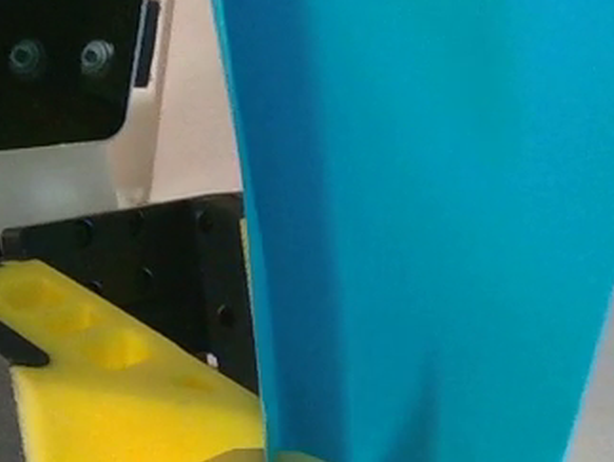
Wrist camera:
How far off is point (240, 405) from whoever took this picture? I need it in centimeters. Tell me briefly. Point (240, 405) sits about 11.0 cm away.
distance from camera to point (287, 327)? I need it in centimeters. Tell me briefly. It's about 10.6 cm away.
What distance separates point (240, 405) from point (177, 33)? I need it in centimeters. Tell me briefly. It comes to 54.6 cm.
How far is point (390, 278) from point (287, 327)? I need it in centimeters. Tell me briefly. My estimate is 1.7 cm.
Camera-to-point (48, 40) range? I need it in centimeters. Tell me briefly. I'd estimate 16.0 cm.
